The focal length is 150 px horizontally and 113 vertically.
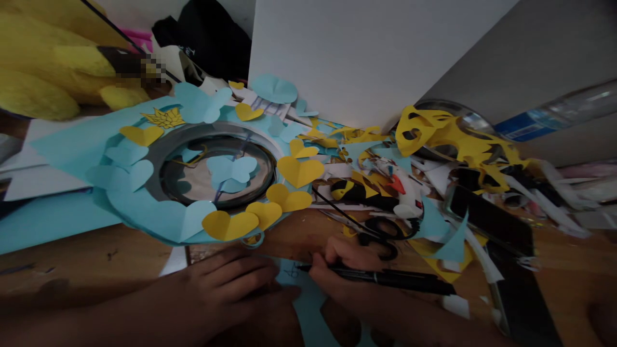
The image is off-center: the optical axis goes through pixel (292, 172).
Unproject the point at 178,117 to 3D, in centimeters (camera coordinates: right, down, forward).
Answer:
(-12.0, -7.7, 16.1)

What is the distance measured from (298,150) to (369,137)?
0.563ft

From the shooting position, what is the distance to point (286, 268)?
0.572 feet

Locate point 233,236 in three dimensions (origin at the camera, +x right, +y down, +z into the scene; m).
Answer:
(-0.055, 0.078, 0.142)

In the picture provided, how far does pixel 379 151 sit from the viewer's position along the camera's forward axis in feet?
0.891

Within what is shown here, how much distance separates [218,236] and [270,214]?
52 millimetres

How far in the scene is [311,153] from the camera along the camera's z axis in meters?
0.177

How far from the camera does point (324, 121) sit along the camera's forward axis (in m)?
0.298

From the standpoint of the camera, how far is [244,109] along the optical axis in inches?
6.86

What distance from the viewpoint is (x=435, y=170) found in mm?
275

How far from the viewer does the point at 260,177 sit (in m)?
0.200

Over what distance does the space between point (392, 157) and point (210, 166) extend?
11.28 inches

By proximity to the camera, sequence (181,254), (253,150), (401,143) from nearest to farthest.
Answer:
(181,254), (253,150), (401,143)

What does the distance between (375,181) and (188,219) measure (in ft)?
0.853

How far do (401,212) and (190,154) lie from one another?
0.915 feet

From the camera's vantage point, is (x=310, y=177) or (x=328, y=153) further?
(x=328, y=153)

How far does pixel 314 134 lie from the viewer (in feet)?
0.819

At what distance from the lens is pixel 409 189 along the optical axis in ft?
0.725

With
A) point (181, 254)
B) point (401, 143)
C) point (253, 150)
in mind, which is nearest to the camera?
point (181, 254)

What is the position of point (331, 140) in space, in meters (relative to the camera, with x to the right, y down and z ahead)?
(0.064, -0.070, 0.249)

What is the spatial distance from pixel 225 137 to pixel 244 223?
0.523 feet

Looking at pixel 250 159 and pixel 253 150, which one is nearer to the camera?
pixel 250 159
